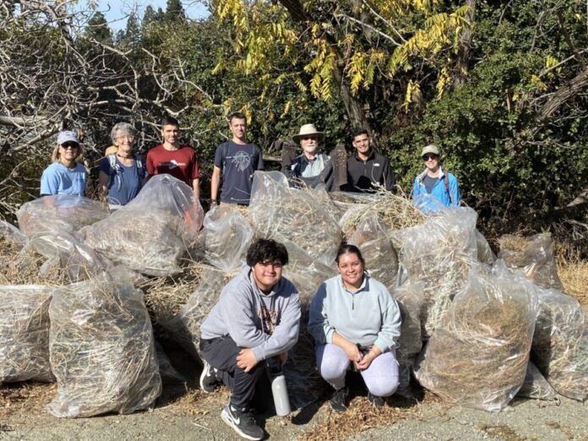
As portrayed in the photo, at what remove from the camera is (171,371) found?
469 centimetres

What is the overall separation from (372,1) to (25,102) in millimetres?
3774

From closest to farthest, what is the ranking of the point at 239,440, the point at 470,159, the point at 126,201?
the point at 239,440
the point at 126,201
the point at 470,159

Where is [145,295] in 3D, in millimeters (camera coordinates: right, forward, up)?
(-937, 4590, -473)

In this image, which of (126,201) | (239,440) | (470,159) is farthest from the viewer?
(470,159)

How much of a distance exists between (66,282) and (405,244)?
7.19ft

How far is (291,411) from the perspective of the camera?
4246mm

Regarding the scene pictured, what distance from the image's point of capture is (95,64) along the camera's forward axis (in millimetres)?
8136

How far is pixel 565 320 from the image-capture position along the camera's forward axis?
4.58m

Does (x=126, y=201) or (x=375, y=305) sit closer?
(x=375, y=305)

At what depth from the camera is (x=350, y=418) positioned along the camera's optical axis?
421 centimetres

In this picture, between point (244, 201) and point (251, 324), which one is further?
point (244, 201)

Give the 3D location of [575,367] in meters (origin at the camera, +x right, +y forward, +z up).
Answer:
(1.76, 4.52, -0.91)

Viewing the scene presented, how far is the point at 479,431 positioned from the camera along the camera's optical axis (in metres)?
4.06

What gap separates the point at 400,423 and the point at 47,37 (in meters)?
5.16

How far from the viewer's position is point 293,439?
4.04 meters

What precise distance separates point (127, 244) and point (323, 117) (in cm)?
496

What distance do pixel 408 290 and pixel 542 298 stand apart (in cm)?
88

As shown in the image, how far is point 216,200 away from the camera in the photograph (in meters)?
6.13

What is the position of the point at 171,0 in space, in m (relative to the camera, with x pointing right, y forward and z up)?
(-1.96, 11.65, 3.53)

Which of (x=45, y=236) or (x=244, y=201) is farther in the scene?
(x=244, y=201)

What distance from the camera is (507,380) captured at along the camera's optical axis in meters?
4.25

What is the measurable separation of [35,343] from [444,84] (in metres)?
5.61
